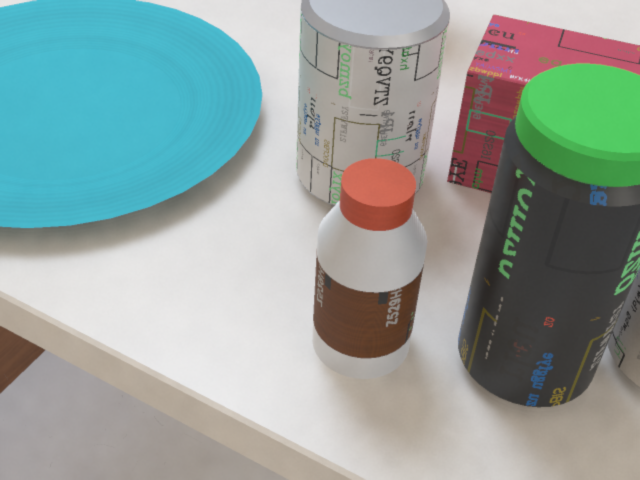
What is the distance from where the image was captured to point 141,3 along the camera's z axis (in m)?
0.61

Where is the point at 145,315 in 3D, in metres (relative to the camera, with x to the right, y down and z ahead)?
(-0.084, 0.036, 0.424)

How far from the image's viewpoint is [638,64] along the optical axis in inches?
18.26

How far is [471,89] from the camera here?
0.46 meters

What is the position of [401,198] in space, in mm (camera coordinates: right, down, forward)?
(32, -16, 344)

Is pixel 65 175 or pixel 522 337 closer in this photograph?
pixel 522 337

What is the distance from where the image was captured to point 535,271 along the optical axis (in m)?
0.34

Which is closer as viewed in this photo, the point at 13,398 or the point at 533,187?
the point at 533,187

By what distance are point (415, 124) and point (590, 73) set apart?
5.15 inches

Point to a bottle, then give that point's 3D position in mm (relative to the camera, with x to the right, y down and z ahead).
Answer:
(368, 271), at (20, 13, 354)

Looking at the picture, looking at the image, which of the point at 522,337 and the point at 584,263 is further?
the point at 522,337

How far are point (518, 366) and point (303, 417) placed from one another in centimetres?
9.5

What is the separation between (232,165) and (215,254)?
2.89 inches

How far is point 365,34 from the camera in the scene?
0.41 m

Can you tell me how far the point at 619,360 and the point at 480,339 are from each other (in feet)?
0.24

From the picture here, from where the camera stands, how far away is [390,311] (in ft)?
1.22

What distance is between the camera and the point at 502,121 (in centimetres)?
46.6

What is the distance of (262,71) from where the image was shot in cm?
58.1
